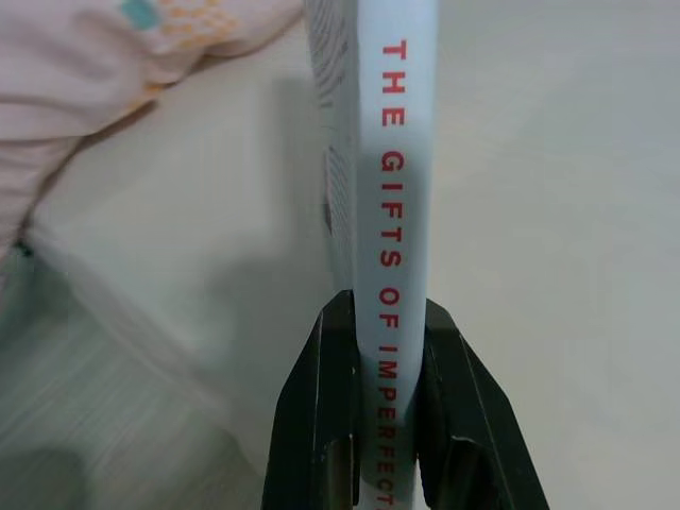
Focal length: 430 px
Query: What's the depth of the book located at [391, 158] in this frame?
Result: 6.6 cm
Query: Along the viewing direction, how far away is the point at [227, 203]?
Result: 28.1 cm
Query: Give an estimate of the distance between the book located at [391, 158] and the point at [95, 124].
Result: 31.0 cm
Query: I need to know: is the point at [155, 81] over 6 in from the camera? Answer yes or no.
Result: yes
